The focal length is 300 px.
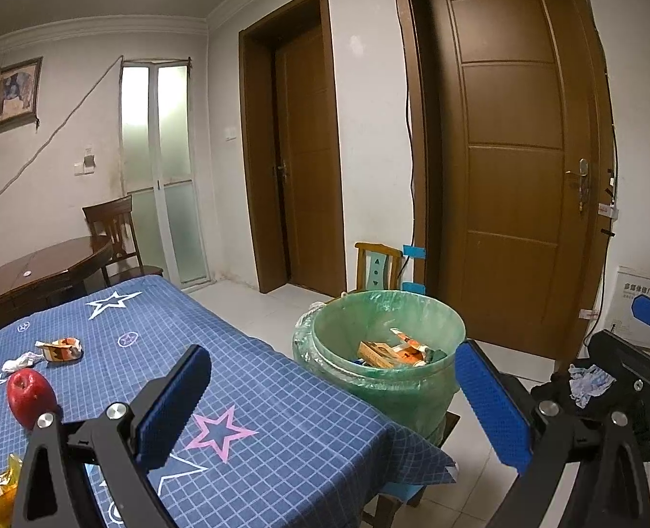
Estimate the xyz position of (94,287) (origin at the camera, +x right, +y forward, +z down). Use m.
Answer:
(-1.780, 1.790, 0.173)

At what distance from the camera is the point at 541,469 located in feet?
0.132

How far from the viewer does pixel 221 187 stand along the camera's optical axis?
8.137ft

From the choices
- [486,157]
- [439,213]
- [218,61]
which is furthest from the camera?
[218,61]

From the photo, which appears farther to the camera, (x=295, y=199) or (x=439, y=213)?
(x=295, y=199)

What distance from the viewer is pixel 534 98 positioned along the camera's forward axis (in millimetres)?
985

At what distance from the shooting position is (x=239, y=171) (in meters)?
2.246

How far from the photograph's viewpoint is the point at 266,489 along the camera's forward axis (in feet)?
0.592

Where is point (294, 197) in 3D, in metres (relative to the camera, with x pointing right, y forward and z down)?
(-0.245, 2.322, -0.527)

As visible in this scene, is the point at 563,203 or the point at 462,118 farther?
the point at 462,118

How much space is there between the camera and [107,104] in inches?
65.04

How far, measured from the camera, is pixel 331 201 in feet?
6.770

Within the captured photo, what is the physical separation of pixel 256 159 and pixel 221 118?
567 mm

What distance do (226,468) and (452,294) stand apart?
158.3 cm

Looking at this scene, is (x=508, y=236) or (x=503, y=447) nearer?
(x=503, y=447)

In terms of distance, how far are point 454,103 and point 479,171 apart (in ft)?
1.245

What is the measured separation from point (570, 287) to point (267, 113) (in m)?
2.384

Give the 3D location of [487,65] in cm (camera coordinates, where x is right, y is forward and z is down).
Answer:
(79.5, 107.2, -99.6)

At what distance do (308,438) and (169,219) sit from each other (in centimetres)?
261.5

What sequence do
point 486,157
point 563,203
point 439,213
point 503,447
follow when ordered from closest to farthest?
point 503,447 → point 563,203 → point 486,157 → point 439,213

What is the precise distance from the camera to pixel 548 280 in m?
1.171

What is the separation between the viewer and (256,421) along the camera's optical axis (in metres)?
0.254
